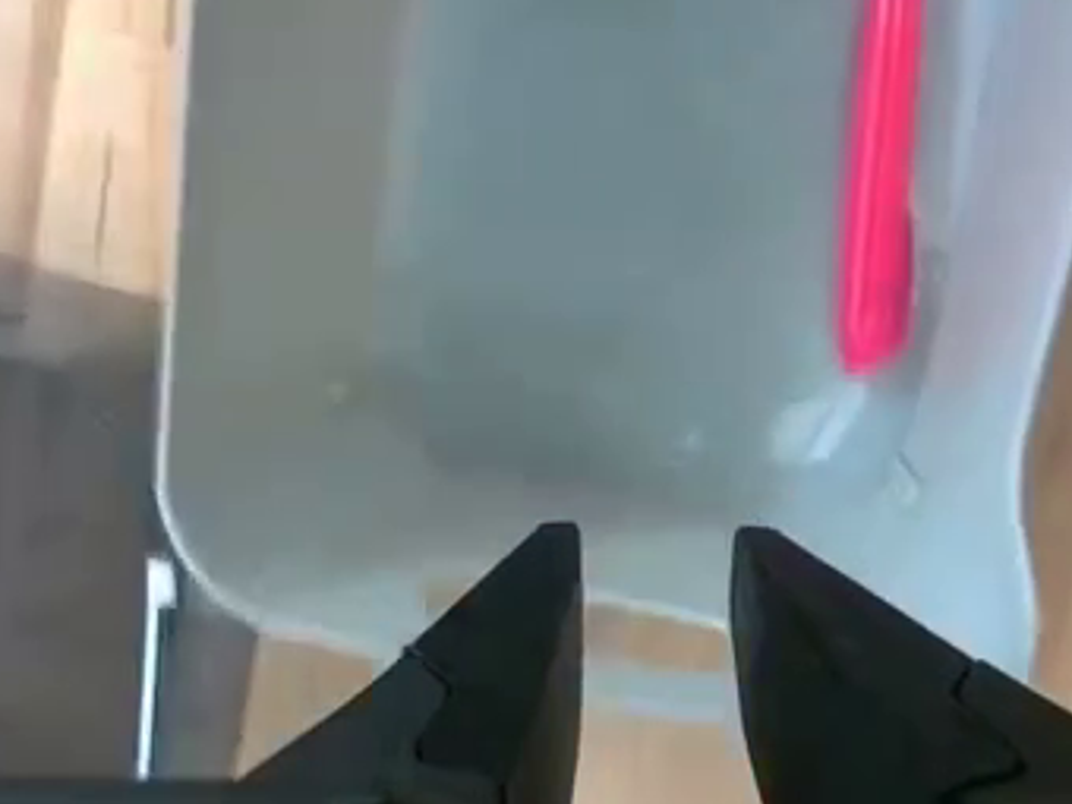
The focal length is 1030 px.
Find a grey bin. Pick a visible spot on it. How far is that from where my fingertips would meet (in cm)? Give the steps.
Where the fingertips would meet: pixel (676, 581), depth ~ 11.0 cm
Grey bin: pixel (354, 203), depth ~ 21.4 cm
Ahead = object depth - fingertip depth = 21.4 - 11.0 = 10.4 cm
Right of the fingertips ~ -5.8 cm
Down from the fingertips ~ -6.1 cm
Distance = sqrt(ahead**2 + right**2 + down**2) = sqrt(10.4**2 + (-5.8)**2 + (-6.1)**2) = 13.4 cm
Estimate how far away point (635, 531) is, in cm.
21.9
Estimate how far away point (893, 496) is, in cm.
21.3
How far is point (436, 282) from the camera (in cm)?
22.2
